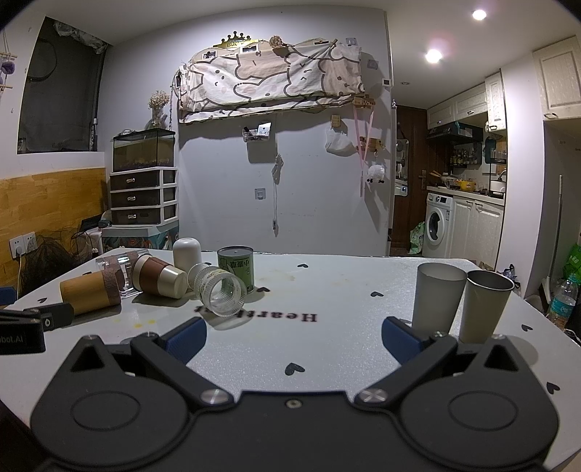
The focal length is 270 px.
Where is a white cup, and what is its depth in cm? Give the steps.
Location: (186, 252)
Edge pixels: (185, 237), (189, 271)
Apparent span = √((189 - 185)² + (271 - 237)²) = 34 px
True span ≈ 6.9 cm
Depth = focal length · true span / apparent span = 270 · 6.9 / 34 = 54.8 cm
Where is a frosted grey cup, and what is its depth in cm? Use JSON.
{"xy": [438, 297], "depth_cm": 32.3}
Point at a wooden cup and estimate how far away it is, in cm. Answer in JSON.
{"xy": [90, 296], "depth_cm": 38.4}
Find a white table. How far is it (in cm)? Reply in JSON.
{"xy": [326, 287], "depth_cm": 56.8}
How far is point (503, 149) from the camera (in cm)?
175.4
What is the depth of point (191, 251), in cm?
51.8
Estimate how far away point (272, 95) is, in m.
1.153
